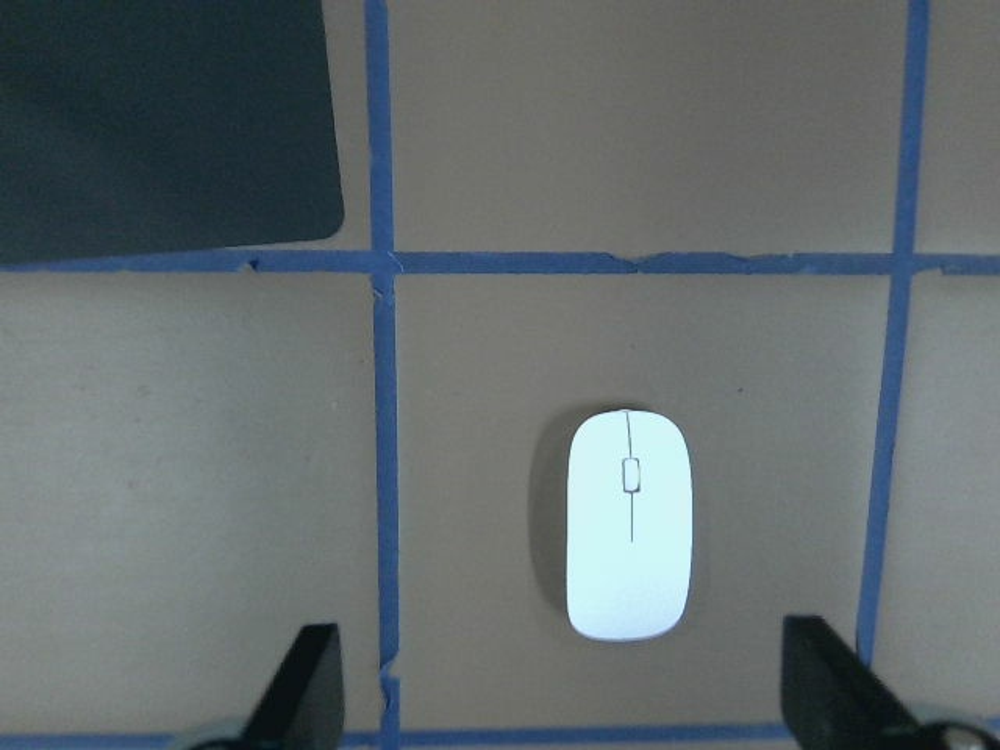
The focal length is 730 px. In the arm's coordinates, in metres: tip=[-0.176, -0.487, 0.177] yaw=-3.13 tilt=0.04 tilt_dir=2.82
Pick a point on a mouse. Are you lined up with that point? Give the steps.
Mouse: at (627, 522)
Spot straight below the gripper: (516, 453)
Error right in the image ≈ 0.049 m
Error up in the image ≈ -0.029 m
Image right, in the arm's axes = (cos(yaw), sin(yaw)) = (cos(-3.13), sin(-3.13)) = (-1.000, -0.012)
Image up, in the arm's axes = (-sin(yaw), cos(yaw)) = (0.012, -1.000)
Move = error right × image right + error up × image up = 0.049 × (-1.000, -0.012) + (-0.029) × (0.012, -1.000) = (-0.049, 0.028) m
Target = tip + move = (-0.176, -0.487) + (-0.049, 0.028) = (-0.225, -0.459) m
Length of the move = √((-0.049)² + 0.028²) = 0.056 m
Lined up (within 0.02 m)? 0.056 ≥ 0.02, so no
